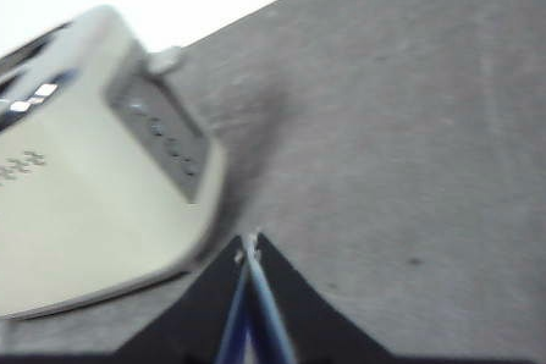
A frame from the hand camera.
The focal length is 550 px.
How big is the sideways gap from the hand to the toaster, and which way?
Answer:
Left by 5.0 in.
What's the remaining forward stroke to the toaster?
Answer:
About 8.7 in.
